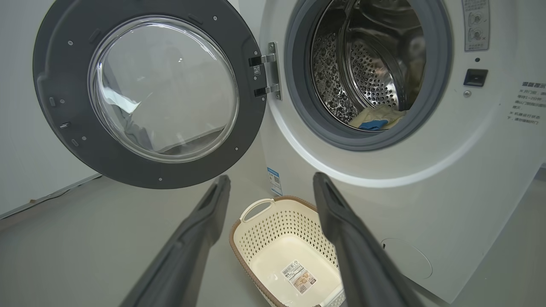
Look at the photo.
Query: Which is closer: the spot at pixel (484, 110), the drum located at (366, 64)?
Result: The spot at pixel (484, 110) is nearer the lens.
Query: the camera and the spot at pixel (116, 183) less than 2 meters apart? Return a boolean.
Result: true
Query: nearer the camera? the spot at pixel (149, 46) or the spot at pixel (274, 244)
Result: It's the spot at pixel (149, 46).
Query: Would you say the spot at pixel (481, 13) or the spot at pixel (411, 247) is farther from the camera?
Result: The spot at pixel (411, 247) lies farther out.
